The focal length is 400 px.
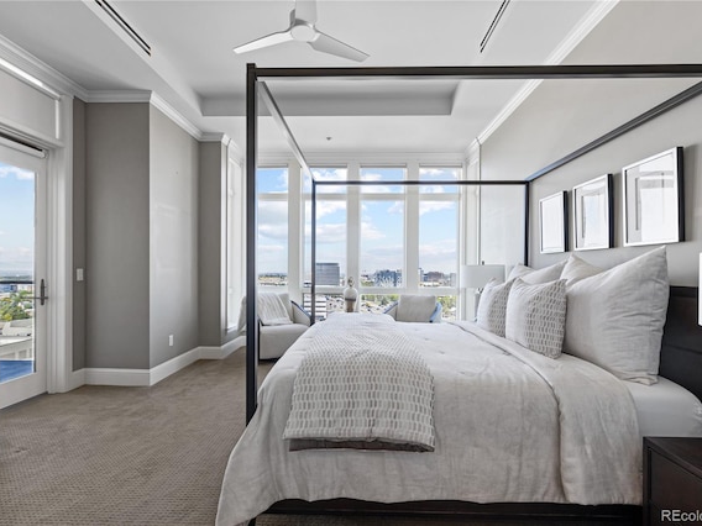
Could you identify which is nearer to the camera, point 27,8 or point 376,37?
point 27,8

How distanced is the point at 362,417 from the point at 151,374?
10.3ft

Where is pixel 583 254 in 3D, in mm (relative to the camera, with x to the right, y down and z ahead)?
(1629, -56, 2843)

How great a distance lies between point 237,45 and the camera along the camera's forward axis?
3527mm

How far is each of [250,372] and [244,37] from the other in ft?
9.37

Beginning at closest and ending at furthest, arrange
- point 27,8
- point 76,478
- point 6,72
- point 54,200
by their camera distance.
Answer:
point 76,478, point 27,8, point 6,72, point 54,200

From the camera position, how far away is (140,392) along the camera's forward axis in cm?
377

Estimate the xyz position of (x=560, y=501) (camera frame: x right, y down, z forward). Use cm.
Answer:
(86, 98, 166)

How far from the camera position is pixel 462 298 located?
5.90 meters

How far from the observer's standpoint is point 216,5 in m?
2.94

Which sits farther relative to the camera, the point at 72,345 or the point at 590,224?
the point at 72,345

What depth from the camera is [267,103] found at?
7.55 ft

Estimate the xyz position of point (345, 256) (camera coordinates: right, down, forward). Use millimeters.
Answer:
(-88, -106, 6285)

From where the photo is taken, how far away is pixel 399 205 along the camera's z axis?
6248mm

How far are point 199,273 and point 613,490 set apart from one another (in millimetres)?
4814

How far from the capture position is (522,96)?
3.88 m

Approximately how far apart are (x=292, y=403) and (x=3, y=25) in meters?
3.36

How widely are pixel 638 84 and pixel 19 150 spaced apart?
451 centimetres

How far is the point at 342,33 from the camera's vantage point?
330 centimetres

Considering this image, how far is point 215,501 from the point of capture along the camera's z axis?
1.99 m

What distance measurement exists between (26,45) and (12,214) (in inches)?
52.8

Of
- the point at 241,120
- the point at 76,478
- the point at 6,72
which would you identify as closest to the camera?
the point at 76,478

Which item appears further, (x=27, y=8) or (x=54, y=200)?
(x=54, y=200)
